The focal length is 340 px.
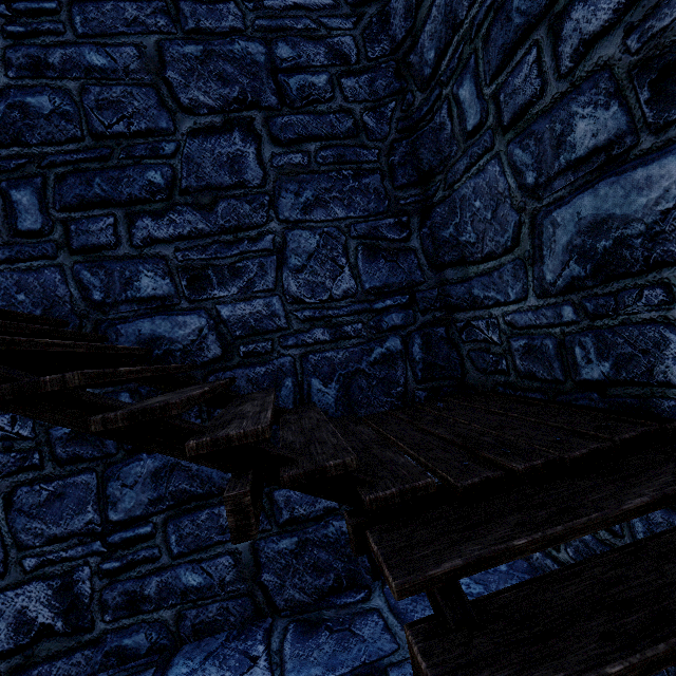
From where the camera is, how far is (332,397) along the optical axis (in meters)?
3.50

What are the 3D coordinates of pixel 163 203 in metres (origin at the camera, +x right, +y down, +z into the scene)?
(-1.72, -1.33, 3.33)

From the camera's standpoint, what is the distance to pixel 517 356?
2893 millimetres

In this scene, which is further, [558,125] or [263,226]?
[263,226]

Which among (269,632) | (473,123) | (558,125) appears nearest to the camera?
(558,125)

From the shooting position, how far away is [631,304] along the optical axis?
1.90 m

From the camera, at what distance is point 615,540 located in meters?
2.29

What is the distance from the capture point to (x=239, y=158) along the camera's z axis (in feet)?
11.4

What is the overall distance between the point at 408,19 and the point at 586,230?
10.2 ft

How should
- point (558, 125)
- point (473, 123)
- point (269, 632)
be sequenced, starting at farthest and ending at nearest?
1. point (269, 632)
2. point (473, 123)
3. point (558, 125)

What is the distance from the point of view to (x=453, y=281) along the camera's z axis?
353 centimetres

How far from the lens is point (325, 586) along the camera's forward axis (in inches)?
133

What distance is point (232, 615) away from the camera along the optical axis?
3.22 m

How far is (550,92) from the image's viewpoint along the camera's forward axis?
2.13 meters

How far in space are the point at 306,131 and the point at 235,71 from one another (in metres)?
0.94

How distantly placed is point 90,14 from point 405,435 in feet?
16.2

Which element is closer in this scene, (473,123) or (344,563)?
(473,123)

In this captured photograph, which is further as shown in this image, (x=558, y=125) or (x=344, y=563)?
(x=344, y=563)

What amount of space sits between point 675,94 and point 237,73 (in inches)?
144

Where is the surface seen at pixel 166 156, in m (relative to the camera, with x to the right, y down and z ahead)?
(-1.71, -1.80, 3.36)

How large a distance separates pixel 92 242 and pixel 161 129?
1313mm

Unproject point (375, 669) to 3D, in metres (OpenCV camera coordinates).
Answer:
(0.28, 2.49, 2.54)

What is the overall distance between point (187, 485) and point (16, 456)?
1.48m
